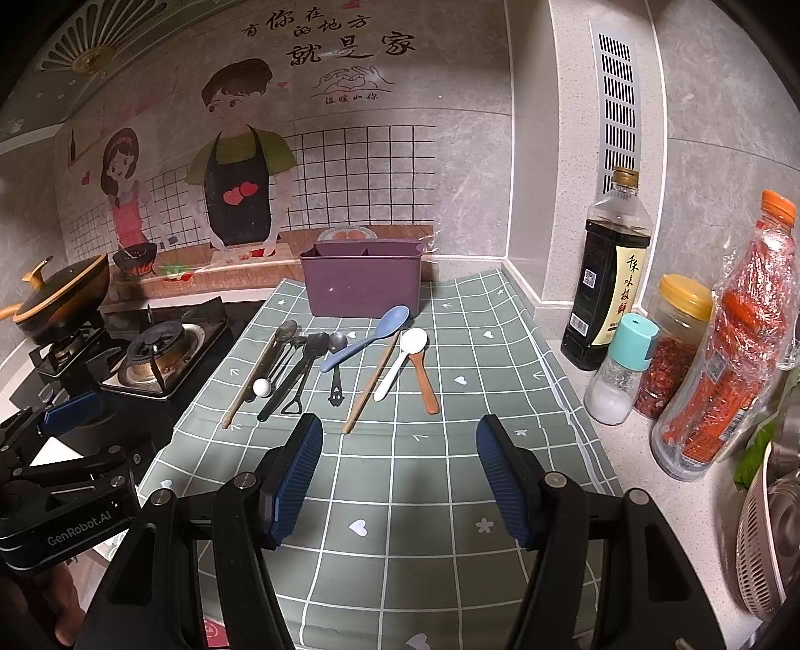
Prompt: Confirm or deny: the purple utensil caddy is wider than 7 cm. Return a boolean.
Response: True

